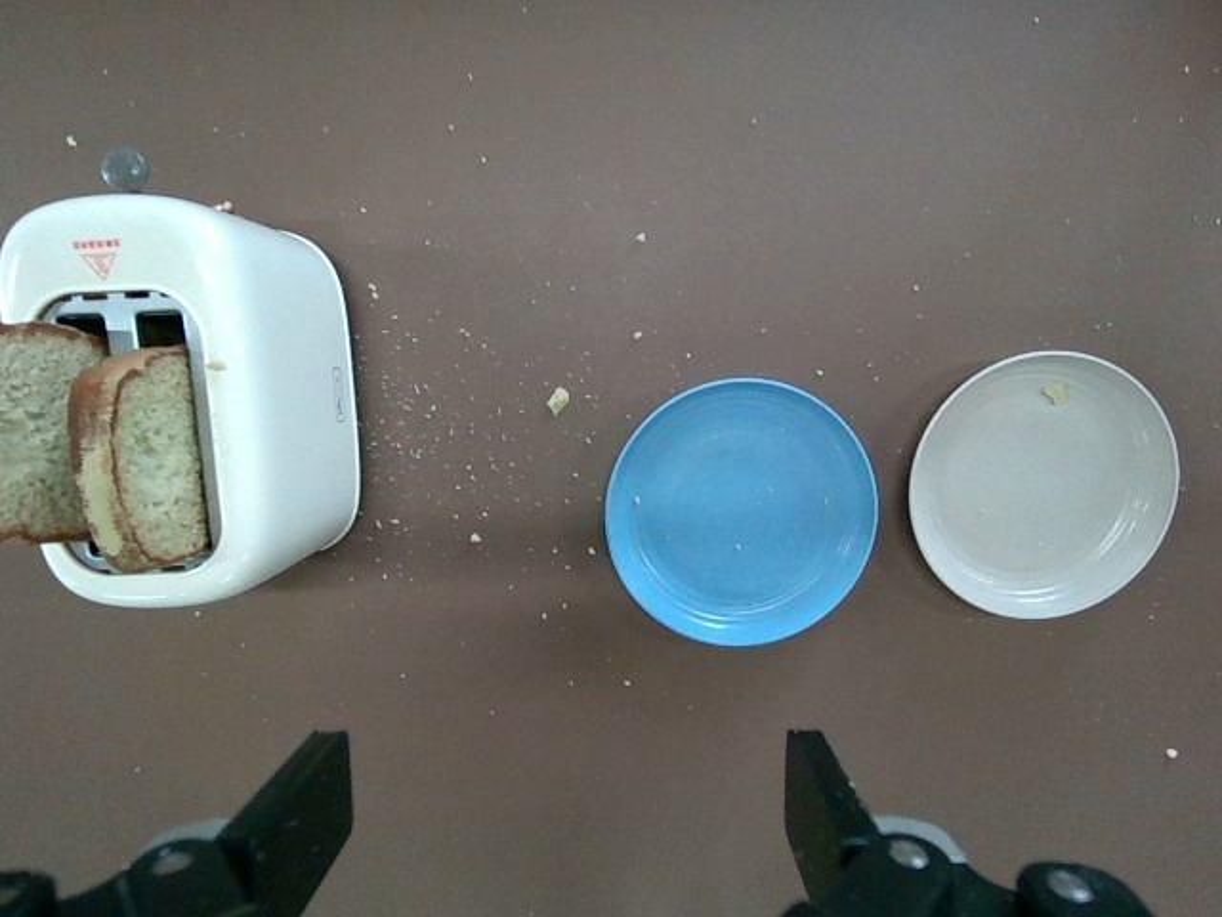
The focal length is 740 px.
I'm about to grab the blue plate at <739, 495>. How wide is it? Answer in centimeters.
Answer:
Probably around 19.8cm.
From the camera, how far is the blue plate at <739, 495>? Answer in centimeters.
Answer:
Looks like 55.2cm.
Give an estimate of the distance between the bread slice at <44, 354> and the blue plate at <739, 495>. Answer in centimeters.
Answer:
approx 42.6cm
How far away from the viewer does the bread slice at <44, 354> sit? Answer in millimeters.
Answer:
Somewhere near 358mm.
